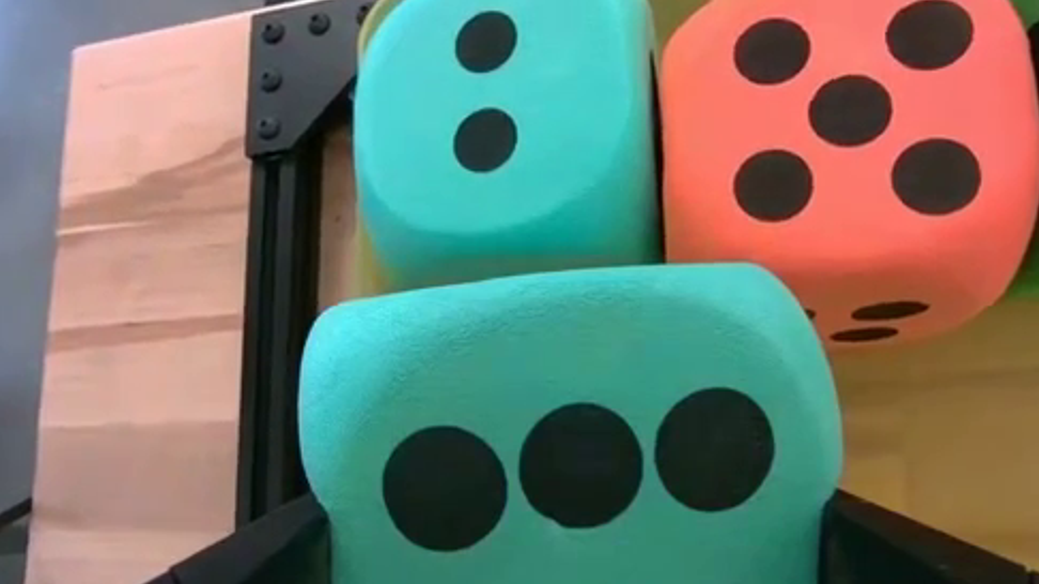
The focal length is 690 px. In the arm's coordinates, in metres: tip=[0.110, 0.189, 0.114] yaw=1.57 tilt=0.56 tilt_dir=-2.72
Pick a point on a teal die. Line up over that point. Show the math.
Teal die: at (569, 512)
Going straight down, the gripper lands at: (579, 509)
Gap right in the picture ≈ 0.001 m
Gap up in the picture ≈ 0.000 m
Picture right, in the arm's axes = (cos(yaw), sin(yaw)) = (cos(1.57), sin(1.57)) = (0.001, 1.000)
Picture up, in the arm's axes = (-sin(yaw), cos(yaw)) = (-1.000, 0.001)
Move = gap right * picture right + gap up * picture up = 0.001 * (0.001, 1.000) + 0.000 * (-1.000, 0.001) = (0.000, 0.001) m
Target = tip + move = (0.110, 0.189) + (0.000, 0.001) = (0.110, 0.190) m
Distance to move = sqrt(0.000^2 + 0.001^2) = 0.001 m
Lined up already (within 0.02 m)? 0.001 < 0.02, so yes
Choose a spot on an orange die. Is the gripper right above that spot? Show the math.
Orange die: at (851, 155)
Going straight down, the gripper lands at: (579, 509)
Gap right in the picture ≈ 0.053 m
Gap up in the picture ≈ 0.075 m
Picture right, in the arm's axes = (cos(yaw), sin(yaw)) = (cos(1.57), sin(1.57)) = (0.001, 1.000)
Picture up, in the arm's axes = (-sin(yaw), cos(yaw)) = (-1.000, 0.001)
Move = gap right * picture right + gap up * picture up = 0.053 * (0.001, 1.000) + 0.075 * (-1.000, 0.001) = (-0.075, 0.053) m
Target = tip + move = (0.110, 0.189) + (-0.075, 0.053) = (0.035, 0.242) m
Distance to move = sqrt((-0.075)^2 + 0.053^2) = 0.092 m
Lined up (within 0.02 m)? 0.092 >= 0.02, so no
